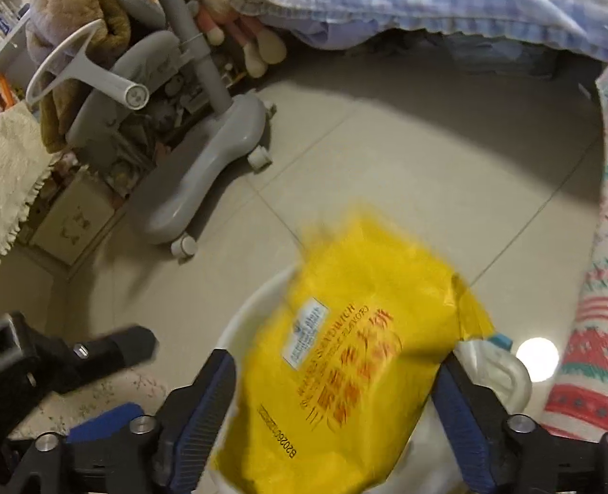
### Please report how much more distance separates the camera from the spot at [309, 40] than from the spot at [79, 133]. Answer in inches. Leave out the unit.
13

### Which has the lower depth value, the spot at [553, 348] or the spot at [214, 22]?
spot at [553, 348]

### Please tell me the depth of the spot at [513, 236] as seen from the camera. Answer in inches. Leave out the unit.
19

